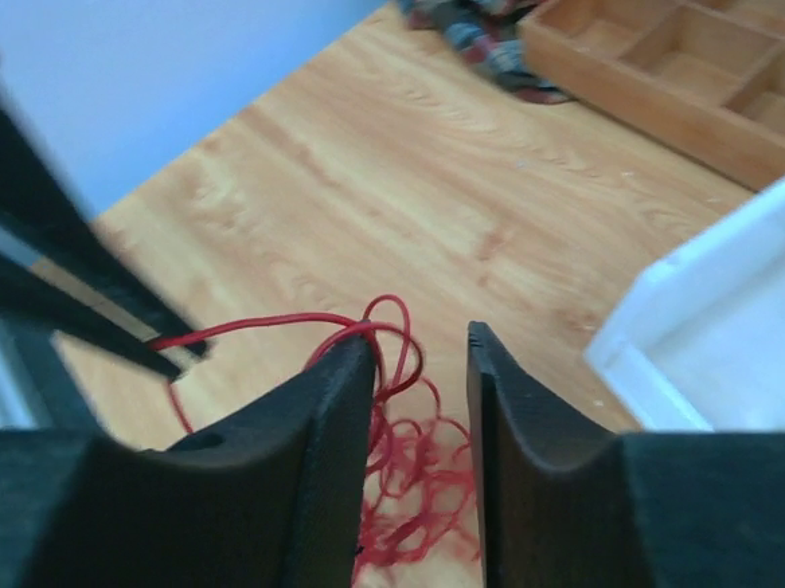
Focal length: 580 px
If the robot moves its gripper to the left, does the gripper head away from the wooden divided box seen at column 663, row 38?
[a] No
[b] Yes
b
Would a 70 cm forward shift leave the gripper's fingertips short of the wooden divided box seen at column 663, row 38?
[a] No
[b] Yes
a
